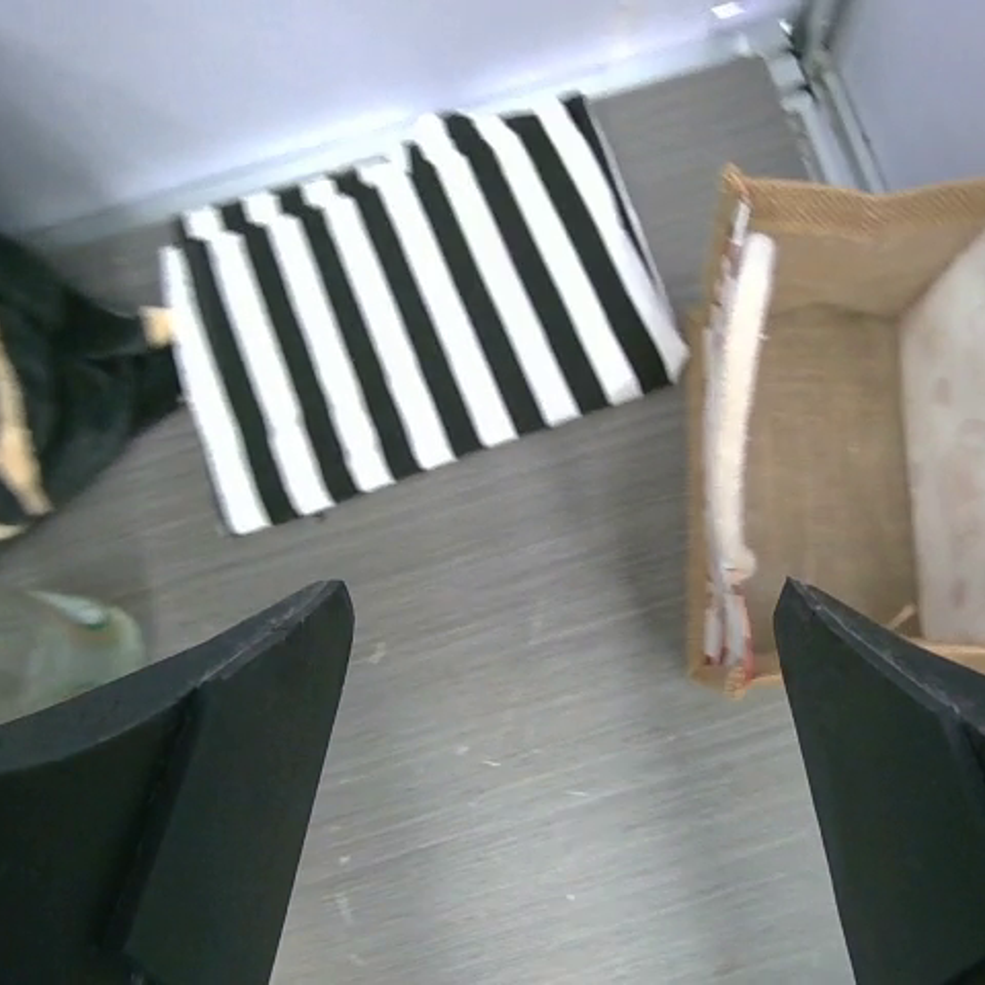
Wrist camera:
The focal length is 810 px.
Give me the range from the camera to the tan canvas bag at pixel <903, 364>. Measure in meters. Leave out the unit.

0.469

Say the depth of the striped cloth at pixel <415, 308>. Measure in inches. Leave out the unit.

19.2

